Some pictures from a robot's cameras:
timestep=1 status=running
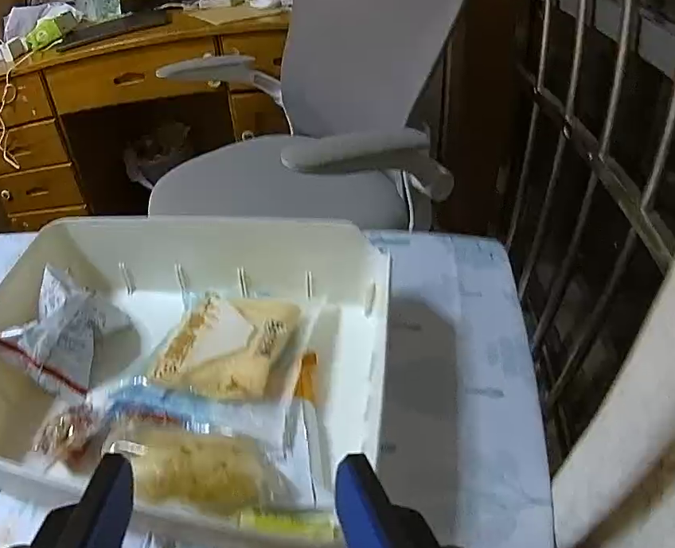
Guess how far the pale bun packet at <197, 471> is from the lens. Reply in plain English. It's about 24.9 cm away.
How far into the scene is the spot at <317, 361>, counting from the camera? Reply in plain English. Approximately 38.0 cm.
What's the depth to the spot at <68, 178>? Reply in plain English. Depth: 125.7 cm.
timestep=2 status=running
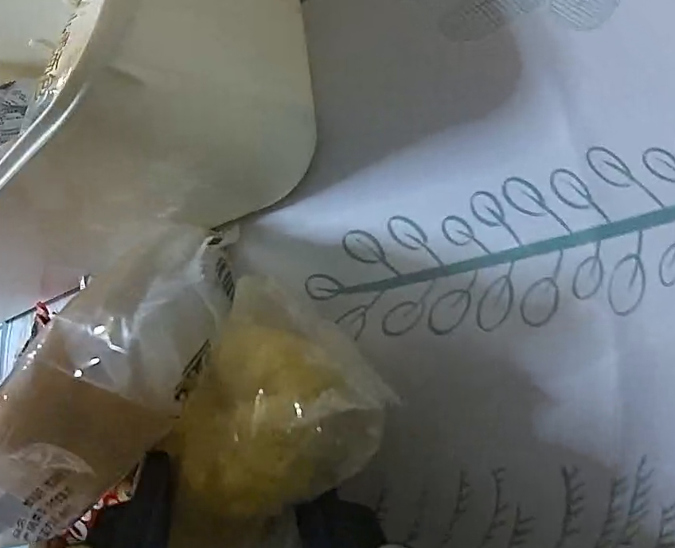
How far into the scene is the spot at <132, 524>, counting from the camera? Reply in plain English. It's 7.8 cm away.
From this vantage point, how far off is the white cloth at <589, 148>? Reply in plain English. 11.1 cm, roughly.
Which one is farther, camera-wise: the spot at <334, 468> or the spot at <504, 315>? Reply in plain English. The spot at <504, 315> is further away.
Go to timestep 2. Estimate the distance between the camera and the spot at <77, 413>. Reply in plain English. It's about 9.5 cm away.
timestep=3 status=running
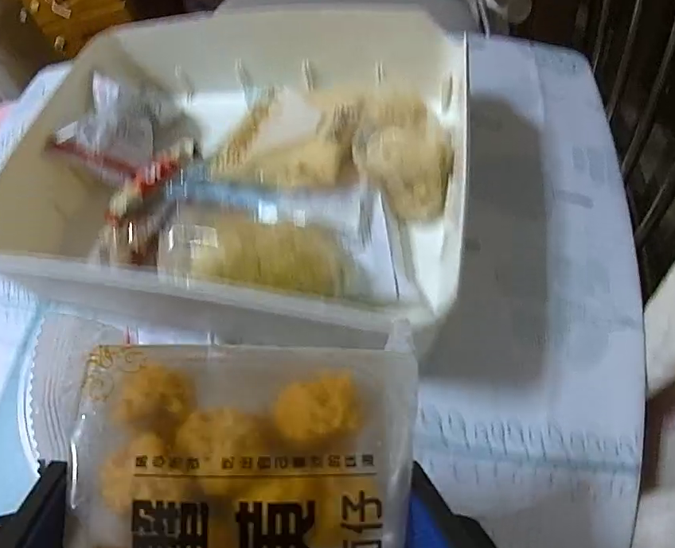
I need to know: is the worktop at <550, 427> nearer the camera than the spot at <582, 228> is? yes
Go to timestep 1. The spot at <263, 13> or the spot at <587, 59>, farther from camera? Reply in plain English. The spot at <263, 13>.
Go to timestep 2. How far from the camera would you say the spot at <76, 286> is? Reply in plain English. Roughly 21.7 cm from the viewpoint.
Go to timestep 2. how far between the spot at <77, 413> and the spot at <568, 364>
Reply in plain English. Roughly 11.3 cm.
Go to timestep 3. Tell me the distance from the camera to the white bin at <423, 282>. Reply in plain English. The camera is 29.6 cm from the white bin at <423, 282>.
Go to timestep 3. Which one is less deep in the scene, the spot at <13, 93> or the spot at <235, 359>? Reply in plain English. The spot at <235, 359>, it seems.
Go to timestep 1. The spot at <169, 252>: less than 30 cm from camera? no
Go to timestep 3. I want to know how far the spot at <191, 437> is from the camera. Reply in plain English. Somewhere near 9.2 cm.
